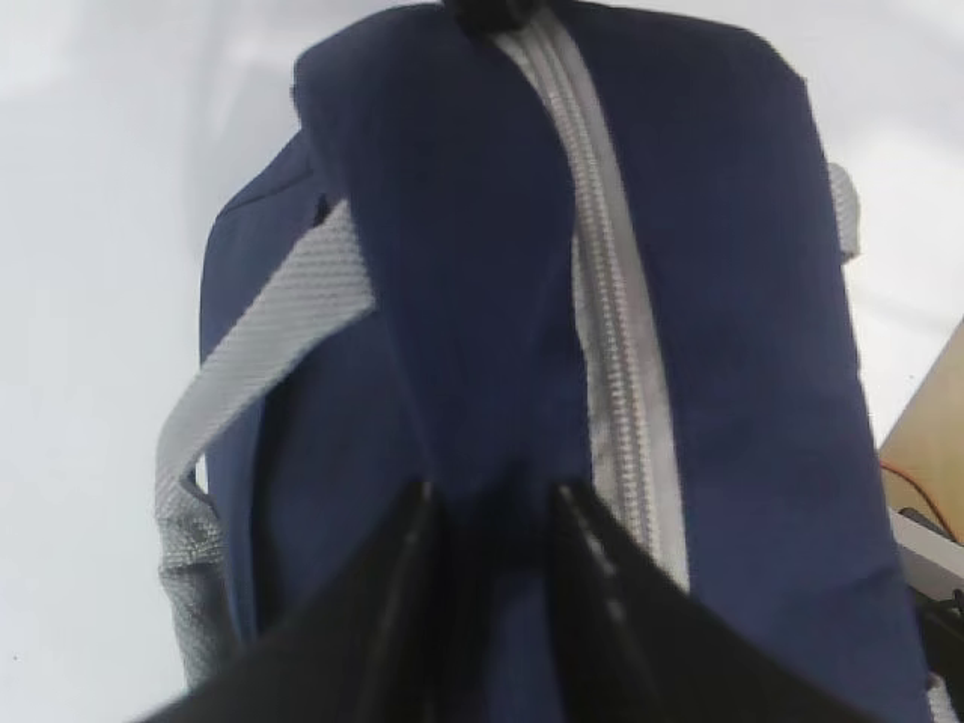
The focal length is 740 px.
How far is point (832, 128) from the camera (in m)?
0.373
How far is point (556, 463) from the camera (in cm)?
11.9
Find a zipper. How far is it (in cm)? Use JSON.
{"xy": [603, 302], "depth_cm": 12.2}
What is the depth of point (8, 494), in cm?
31.6
